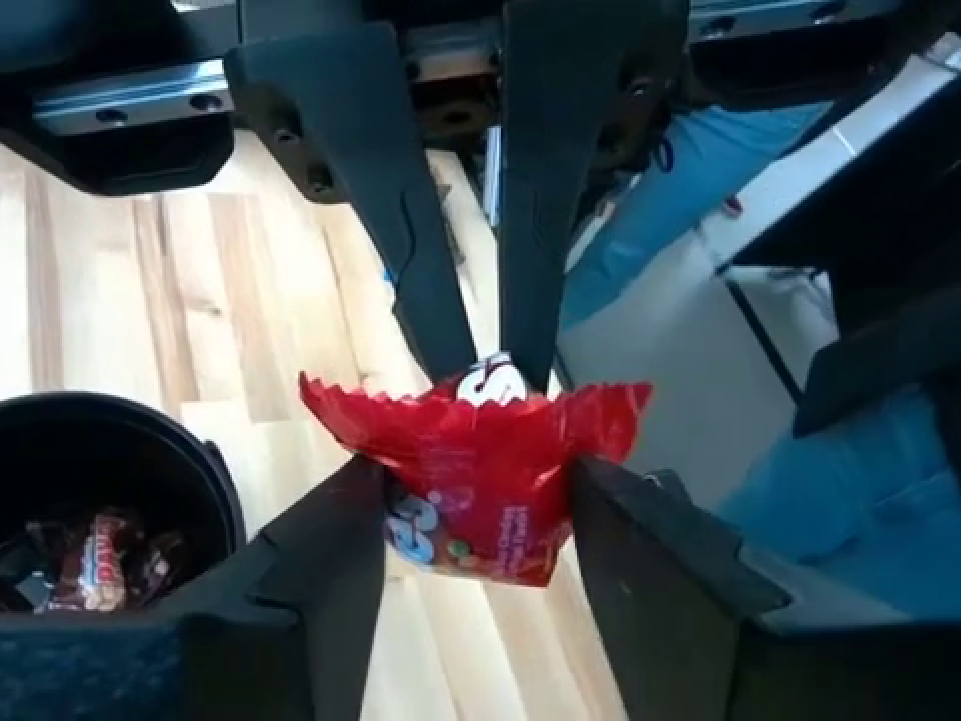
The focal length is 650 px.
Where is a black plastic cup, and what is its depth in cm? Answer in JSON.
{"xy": [45, 451], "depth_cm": 31.0}
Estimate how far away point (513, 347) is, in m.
0.11
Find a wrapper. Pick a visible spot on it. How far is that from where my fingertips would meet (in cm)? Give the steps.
Where the fingertips would meet: at (482, 480), depth ~ 11.0 cm
Wrapper: at (477, 441), depth ~ 9.7 cm
Forward = object depth - fingertip depth = 9.7 - 11.0 = -1.3 cm
Right of the fingertips ~ -0.2 cm
Down from the fingertips ~ -0.8 cm
Distance = sqrt(forward**2 + right**2 + down**2) = sqrt((-1.3)**2 + (-0.2)**2 + (-0.8)**2) = 1.5 cm
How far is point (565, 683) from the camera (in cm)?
43.2
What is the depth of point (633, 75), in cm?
10.8
